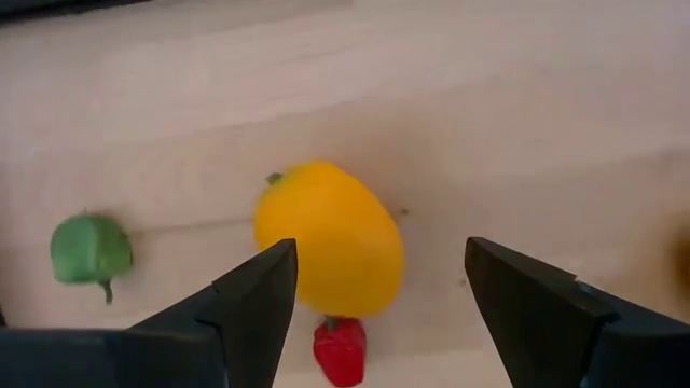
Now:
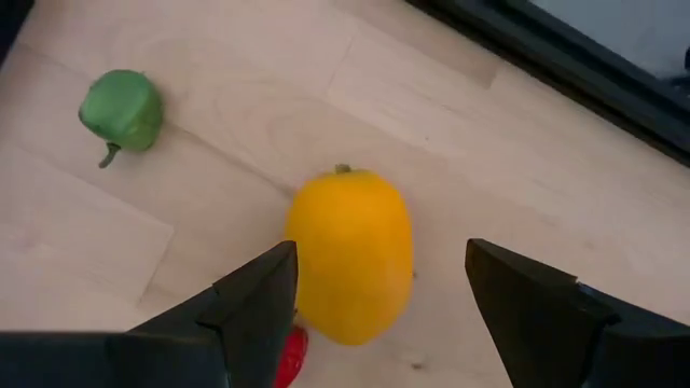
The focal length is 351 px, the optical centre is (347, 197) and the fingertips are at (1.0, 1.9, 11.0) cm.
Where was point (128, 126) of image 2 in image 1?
[98, 261]
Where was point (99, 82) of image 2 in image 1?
[53, 243]
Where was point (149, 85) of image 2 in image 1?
[92, 218]
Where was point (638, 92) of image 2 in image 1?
out of view
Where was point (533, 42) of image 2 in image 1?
out of view
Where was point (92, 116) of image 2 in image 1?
[66, 273]
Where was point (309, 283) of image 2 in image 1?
[310, 289]
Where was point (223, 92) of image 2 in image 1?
[148, 178]
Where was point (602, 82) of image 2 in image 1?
out of view
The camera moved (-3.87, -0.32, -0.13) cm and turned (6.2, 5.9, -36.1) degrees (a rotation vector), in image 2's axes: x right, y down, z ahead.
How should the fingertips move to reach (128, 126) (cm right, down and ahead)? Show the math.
In image 1: (98, 261)
Lens distortion: small
Corrected for the turn = (98, 261) rotated by (-6.2, -5.9, 36.1) degrees = (40, 119)
Shift in x = 40 − 128 = -88 px
Pixels from centre = 40 − 347 = -307 px
Depth = (focal length × move right − pixels from centre × move ahead) ÷ shift = (351 × (-3.87) − (-307) × (-0.13)) ÷ (-88) = (-1358.37 − 39.91) ÷ (-88) = -1398.28 ÷ (-88) = 15.9 cm
Right of the camera ≈ -10.1 cm
Down from the camera ≈ -3.3 cm
From the fingertips = (right, down, depth) − fingertips = (-10.1, -3.3, 15.9) − (1.0, 1.9, 11.0) = (-11.1, -5.2, 4.9) cm
Would closing now pinch that exact spot? no
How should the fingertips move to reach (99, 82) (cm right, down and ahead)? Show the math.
In image 1: (53, 243)
Lens distortion: small
Corrected for the turn = (53, 243) rotated by (-6.2, -5.9, 36.1) degrees = (12, 74)
Shift in x = 12 − 99 = -87 px
Pixels from centre = 12 − 347 = -335 px
Depth = (focal length × move right − pixels from centre × move ahead) ÷ shift = (351 × (-3.87) − (-335) × (-0.13)) ÷ (-87) = (-1358.37 − 43.55) ÷ (-87) = -1401.92 ÷ (-87) = 16.1 cm
Right of the camera ≈ -11.6 cm
Down from the camera ≈ -5.4 cm
From the fingertips = (right, down, depth) − fingertips = (-11.6, -5.4, 16.1) − (1.0, 1.9, 11.0) = (-12.6, -7.3, 5.1) cm
Would closing now pinch that exact spot? no
